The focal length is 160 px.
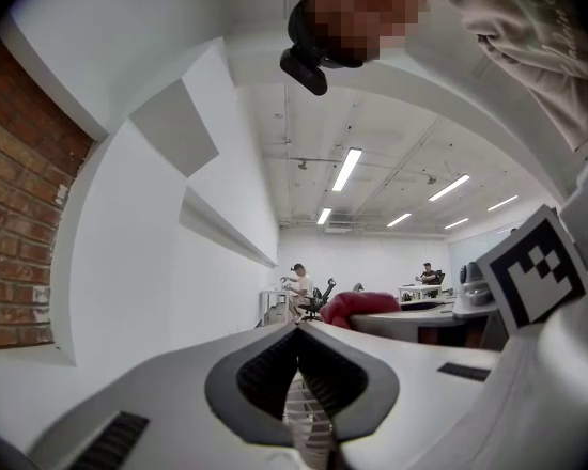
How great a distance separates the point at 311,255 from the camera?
5.23 meters

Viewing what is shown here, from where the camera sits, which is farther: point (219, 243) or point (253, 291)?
point (253, 291)

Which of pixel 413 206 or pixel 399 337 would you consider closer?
pixel 399 337

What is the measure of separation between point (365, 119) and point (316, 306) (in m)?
3.43

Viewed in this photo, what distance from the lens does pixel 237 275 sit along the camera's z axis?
1.96m

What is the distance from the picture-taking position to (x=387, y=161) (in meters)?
2.89

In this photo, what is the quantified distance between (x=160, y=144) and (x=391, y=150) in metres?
3.38

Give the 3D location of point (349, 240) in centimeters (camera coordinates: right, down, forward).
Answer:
(185.9, 19.2, 527.2)

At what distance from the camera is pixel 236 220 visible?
1.52 metres

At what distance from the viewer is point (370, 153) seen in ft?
8.87

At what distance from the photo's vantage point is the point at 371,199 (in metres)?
4.20

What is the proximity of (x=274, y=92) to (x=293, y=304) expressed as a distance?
3562mm

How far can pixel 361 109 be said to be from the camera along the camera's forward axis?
187.2 centimetres

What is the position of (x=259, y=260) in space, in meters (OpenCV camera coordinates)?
(-0.705, 0.509, 3.210)

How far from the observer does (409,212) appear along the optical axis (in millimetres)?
4524

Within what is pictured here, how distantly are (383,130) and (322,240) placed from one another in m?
3.73

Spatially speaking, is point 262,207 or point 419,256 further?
point 419,256
